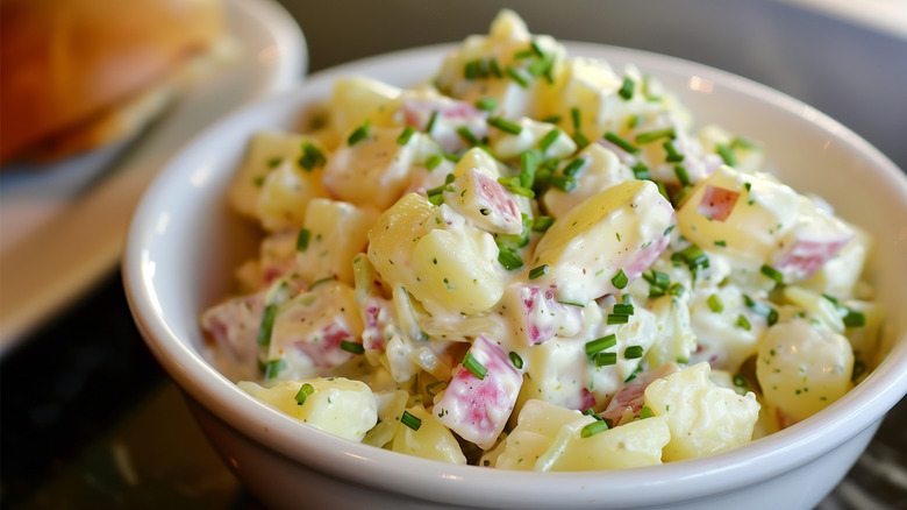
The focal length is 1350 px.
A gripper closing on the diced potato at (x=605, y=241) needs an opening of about 0.7 inches.
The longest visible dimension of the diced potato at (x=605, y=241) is 1.2 inches.
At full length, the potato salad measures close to 5.0 inches.
